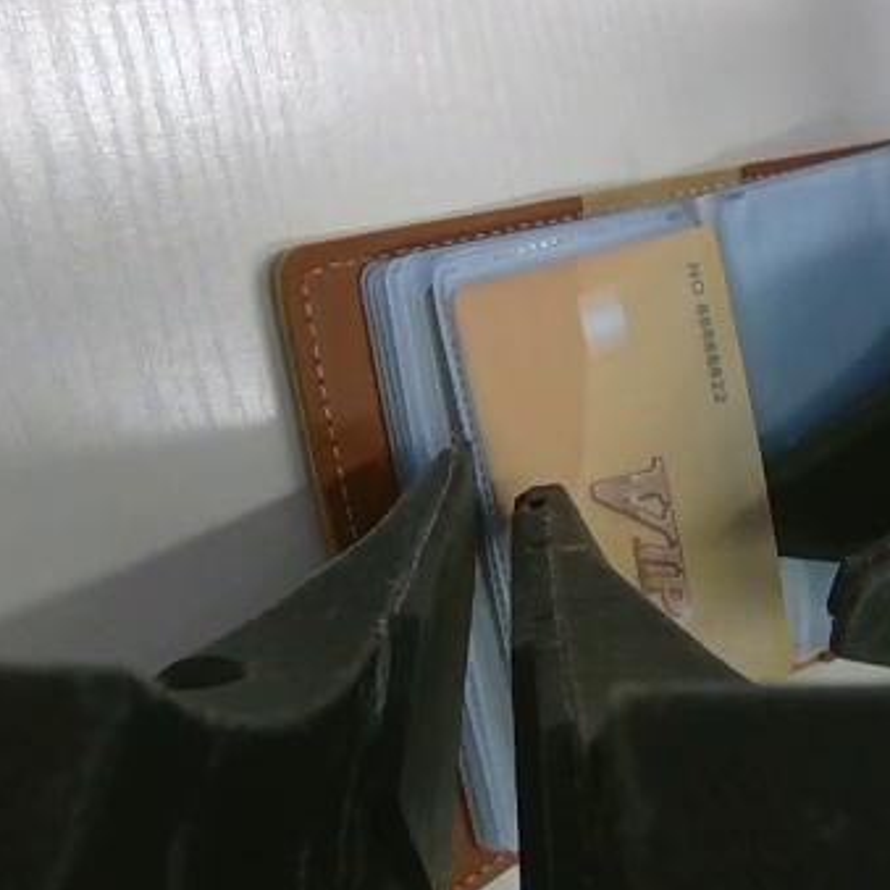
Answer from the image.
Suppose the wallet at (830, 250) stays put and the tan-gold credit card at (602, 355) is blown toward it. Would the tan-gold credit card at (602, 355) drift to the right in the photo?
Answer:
Yes
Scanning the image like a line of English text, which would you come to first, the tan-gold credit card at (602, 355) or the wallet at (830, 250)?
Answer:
The tan-gold credit card
